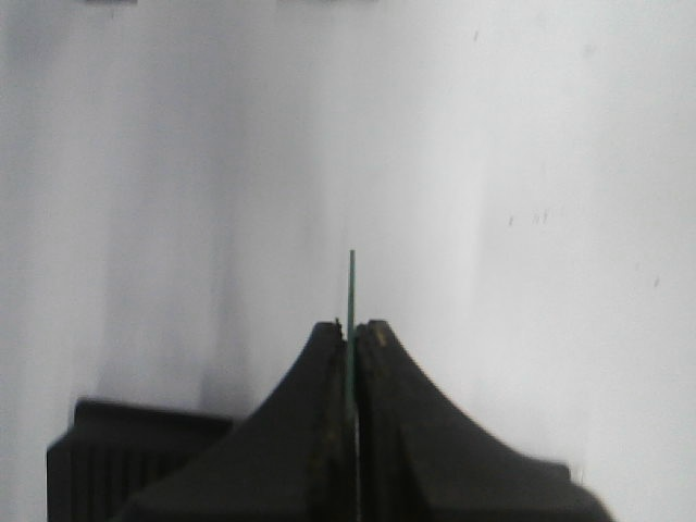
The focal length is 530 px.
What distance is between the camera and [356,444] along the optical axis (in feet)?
0.347

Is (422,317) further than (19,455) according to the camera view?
No

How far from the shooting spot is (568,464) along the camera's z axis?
0.271m

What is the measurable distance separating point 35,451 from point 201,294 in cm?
13.6

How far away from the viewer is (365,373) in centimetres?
10.1

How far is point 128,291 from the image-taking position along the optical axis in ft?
0.997

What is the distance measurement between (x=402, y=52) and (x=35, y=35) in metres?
0.213

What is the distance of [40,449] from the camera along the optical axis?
31.0 centimetres

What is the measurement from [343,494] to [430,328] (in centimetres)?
20.3

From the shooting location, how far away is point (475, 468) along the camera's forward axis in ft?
0.212

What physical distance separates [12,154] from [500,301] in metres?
0.289

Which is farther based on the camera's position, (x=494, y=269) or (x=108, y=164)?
(x=108, y=164)

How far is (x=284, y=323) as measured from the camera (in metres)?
0.292

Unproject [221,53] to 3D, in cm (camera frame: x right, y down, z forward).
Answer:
(-7.0, -10.1, 29.6)

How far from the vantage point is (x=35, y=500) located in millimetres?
311

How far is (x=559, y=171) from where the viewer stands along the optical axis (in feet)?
0.892

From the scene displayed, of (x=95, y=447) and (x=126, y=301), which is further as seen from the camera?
(x=126, y=301)

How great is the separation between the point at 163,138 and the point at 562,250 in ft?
0.733

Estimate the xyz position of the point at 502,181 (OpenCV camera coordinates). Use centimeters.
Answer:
(8.0, -2.9, 27.6)

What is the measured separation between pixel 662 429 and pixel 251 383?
0.690 feet

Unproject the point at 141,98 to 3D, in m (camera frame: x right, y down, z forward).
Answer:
(-0.117, -0.078, 0.302)
